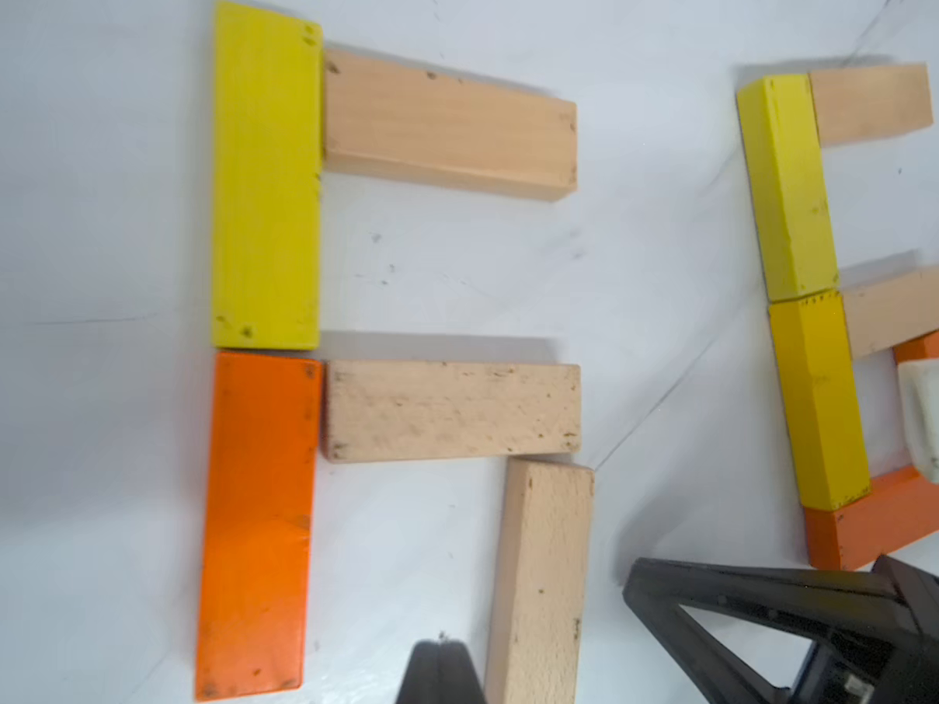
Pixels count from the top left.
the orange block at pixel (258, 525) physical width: 0.028 m
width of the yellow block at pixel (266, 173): 0.028 m
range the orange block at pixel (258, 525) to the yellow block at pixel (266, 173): 0.091 m
